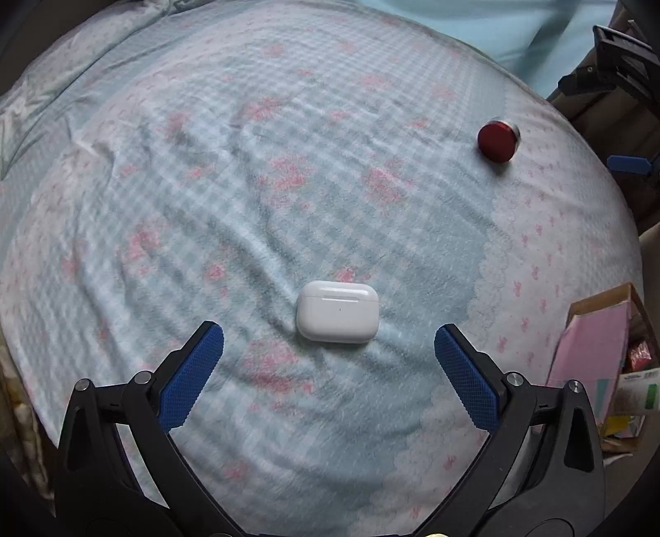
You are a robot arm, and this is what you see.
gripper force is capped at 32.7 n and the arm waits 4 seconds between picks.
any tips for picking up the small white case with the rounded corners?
close the pads gently on its sides, since it's smooth and could slip or get scratched.
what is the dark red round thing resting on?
the patterned bed cover
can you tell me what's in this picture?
a gripper with two blue pads is over a bed with a light blue and white floral cover, with a white earbud case in the middle, a red round object further back and an open box of items on the right.
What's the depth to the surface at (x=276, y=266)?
19.7 centimeters
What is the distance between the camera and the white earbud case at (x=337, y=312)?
18.0 centimeters
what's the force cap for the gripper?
32.7 n
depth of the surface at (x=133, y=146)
22.5 centimeters
